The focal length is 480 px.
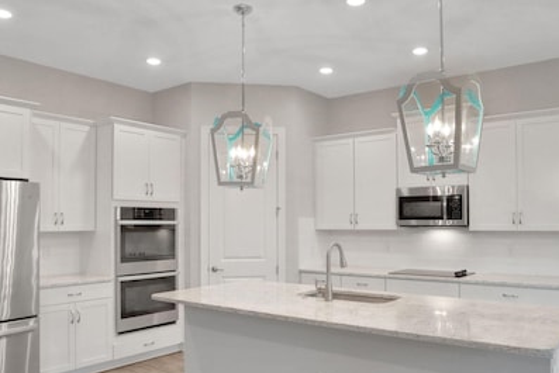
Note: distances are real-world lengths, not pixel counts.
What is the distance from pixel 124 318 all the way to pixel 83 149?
1.74 m

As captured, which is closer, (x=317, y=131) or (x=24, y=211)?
(x=24, y=211)

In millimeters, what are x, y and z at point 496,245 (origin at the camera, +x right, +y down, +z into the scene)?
(2192, 598, 4700)

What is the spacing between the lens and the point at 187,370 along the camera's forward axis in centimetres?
356

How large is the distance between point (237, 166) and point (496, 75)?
3.25 meters

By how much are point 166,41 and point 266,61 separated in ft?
3.16

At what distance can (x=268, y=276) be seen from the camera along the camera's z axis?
17.3ft

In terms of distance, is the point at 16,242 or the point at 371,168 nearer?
the point at 16,242

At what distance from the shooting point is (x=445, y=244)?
5.01 m

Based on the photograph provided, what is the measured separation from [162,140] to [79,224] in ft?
3.99

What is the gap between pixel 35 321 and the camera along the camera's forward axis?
3.91 m

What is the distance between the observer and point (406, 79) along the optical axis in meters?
5.29

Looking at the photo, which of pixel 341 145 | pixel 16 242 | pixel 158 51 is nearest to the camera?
pixel 16 242

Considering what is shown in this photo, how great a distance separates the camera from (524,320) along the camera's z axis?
2355 mm

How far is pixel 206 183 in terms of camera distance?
531cm

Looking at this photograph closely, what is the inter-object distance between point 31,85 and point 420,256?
14.2 feet

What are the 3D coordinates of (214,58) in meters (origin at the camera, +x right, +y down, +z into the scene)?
(-0.61, -1.21, 4.70)

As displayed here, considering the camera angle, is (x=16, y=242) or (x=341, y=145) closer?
(x=16, y=242)

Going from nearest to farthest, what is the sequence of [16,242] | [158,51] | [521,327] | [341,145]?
[521,327], [16,242], [158,51], [341,145]

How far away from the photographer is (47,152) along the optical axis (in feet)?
15.3

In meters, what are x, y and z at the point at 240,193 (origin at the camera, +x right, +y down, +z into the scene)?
(-0.42, 0.09, 5.29)

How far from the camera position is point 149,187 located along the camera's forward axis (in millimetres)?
5117

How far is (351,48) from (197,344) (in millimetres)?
2854
